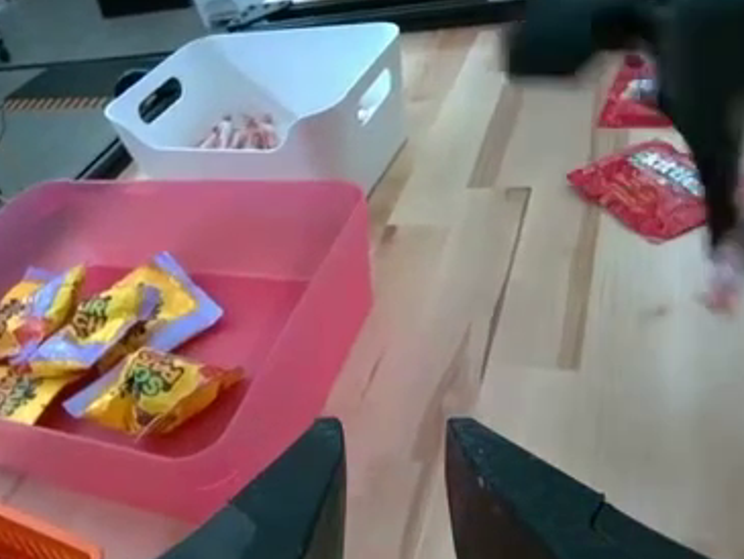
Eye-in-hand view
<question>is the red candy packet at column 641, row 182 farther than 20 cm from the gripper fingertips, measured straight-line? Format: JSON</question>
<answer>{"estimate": true}</answer>
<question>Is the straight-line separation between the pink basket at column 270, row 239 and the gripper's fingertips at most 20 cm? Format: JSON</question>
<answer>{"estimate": false}</answer>
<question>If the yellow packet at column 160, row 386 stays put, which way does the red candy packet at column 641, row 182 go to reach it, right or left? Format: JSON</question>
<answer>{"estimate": "left"}</answer>
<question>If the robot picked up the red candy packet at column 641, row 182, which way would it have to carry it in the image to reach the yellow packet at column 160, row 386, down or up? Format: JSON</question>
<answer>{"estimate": "down"}</answer>
